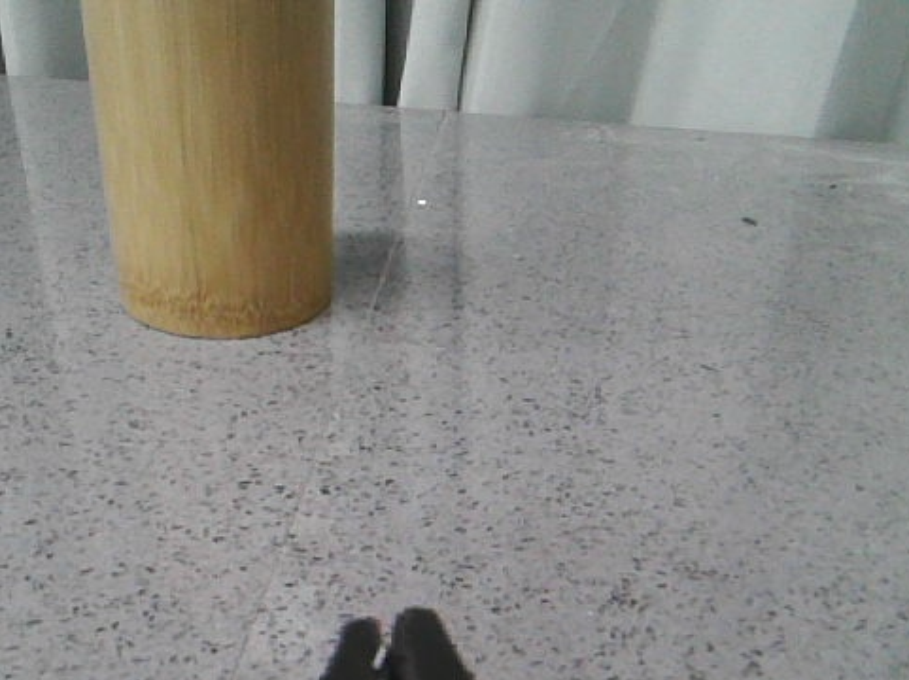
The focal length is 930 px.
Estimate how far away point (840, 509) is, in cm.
25.5
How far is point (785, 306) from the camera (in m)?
0.372
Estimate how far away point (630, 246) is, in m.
0.424
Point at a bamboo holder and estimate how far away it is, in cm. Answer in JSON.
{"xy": [212, 89], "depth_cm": 27.6}
